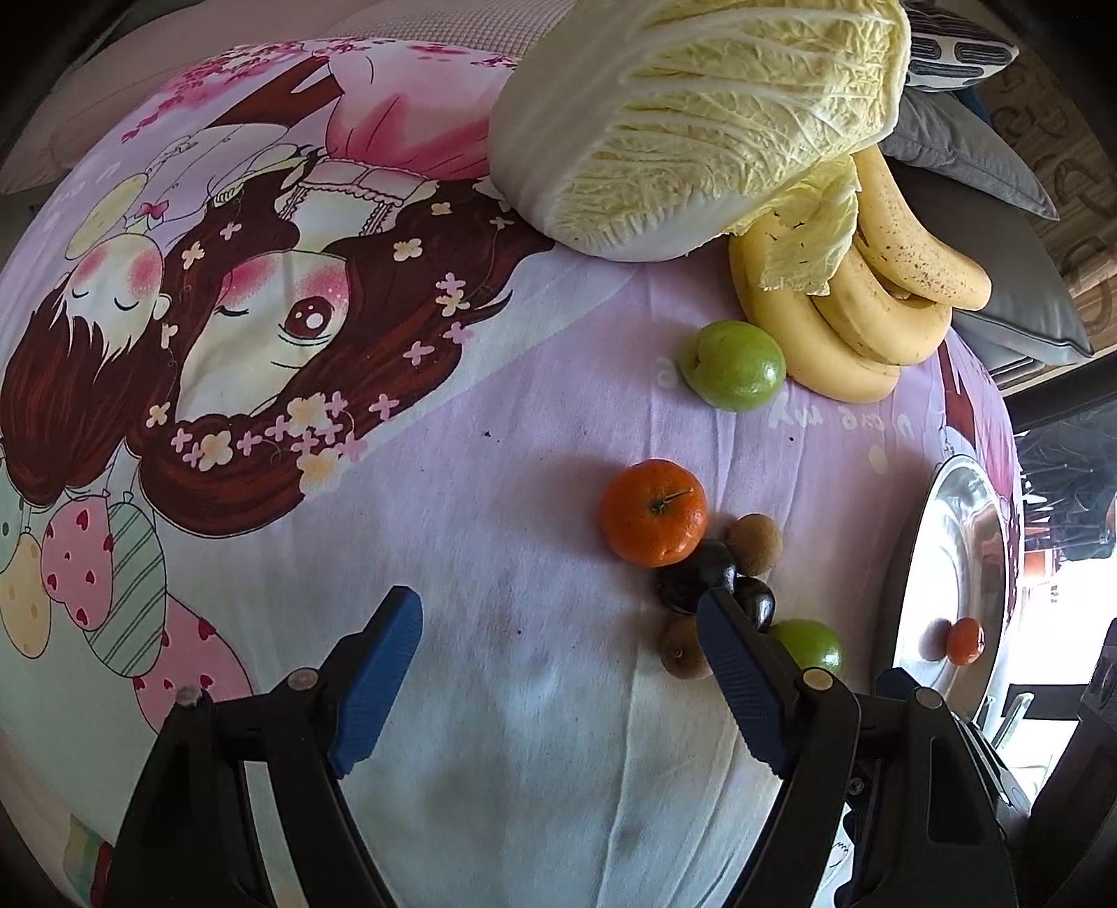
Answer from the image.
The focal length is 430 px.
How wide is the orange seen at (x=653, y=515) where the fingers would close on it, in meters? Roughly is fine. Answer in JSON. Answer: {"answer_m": 0.04}
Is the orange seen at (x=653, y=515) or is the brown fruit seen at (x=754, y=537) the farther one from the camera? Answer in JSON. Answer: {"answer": "brown fruit"}
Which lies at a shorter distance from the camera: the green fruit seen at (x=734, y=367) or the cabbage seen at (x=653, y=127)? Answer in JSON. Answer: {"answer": "cabbage"}
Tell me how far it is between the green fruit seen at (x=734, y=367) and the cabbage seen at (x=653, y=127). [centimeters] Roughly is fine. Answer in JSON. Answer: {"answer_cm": 9}
